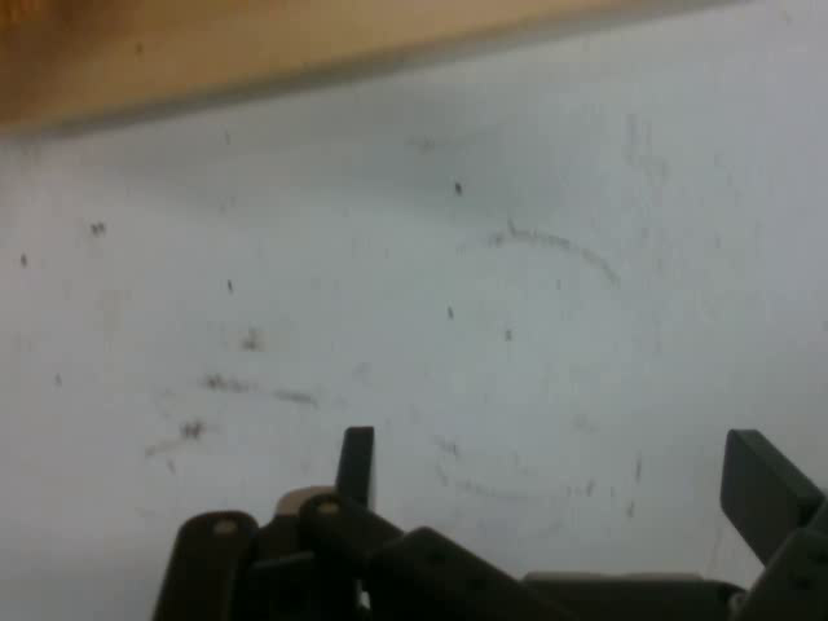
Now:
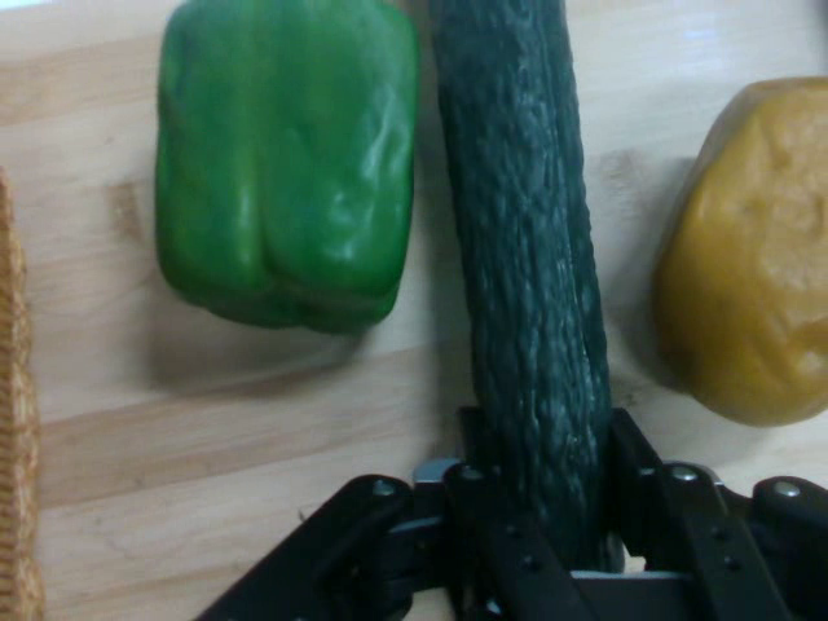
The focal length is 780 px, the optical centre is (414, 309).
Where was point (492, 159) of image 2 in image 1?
out of view
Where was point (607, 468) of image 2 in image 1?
out of view
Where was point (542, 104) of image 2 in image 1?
out of view
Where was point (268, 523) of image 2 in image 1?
out of view
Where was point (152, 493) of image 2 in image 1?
out of view
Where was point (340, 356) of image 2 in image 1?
out of view
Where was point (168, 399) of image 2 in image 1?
out of view
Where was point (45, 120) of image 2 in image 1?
out of view
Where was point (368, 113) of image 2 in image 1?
out of view
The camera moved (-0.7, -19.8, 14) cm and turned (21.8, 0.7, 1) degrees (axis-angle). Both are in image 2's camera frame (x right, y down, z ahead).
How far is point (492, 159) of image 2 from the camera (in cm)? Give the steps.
Match in image 1: out of view, so can't triangulate
Estimated depth: about 17.3 cm
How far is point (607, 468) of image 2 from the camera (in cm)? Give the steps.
Match in image 1: out of view, so can't triangulate
Estimated depth: about 16.2 cm
